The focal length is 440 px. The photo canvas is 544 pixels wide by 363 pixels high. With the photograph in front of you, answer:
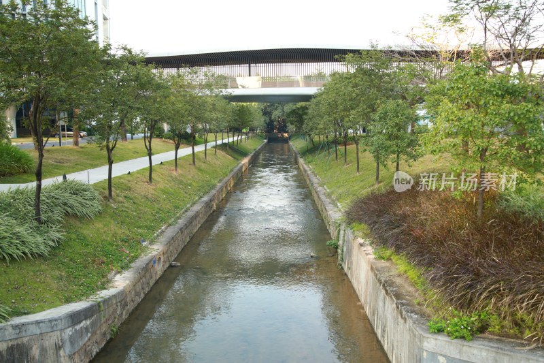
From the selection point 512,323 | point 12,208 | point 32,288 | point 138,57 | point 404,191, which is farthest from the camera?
point 138,57

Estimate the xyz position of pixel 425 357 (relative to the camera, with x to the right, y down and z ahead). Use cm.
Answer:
(257, 294, 731)

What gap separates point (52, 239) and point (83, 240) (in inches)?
45.5

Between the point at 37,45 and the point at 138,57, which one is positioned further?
the point at 138,57

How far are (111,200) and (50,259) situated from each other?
5930 mm

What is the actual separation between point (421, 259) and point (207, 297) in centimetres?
616

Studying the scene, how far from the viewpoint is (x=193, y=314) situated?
11445 mm

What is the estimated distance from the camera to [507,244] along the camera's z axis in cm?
884

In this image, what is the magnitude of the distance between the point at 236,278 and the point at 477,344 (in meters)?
8.39

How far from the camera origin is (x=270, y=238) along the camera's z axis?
60.4 ft

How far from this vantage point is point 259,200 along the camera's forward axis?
89.0 ft

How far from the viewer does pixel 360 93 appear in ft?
66.4

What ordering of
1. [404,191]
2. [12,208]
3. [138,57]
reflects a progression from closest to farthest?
[12,208], [404,191], [138,57]

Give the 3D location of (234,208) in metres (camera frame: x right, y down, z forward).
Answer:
(-2.15, 1.55, 24.80)

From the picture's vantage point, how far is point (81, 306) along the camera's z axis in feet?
29.1

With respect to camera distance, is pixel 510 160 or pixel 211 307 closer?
pixel 510 160

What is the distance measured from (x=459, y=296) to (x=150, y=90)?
1499cm

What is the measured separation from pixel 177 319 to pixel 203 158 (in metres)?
25.4

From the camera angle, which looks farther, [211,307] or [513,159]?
[211,307]

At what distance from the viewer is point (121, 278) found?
11.1 metres

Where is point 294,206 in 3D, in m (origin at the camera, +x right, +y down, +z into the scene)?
(1.29, 1.42, 25.36)

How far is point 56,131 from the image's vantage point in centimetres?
1334

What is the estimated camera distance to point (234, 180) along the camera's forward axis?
34781 mm
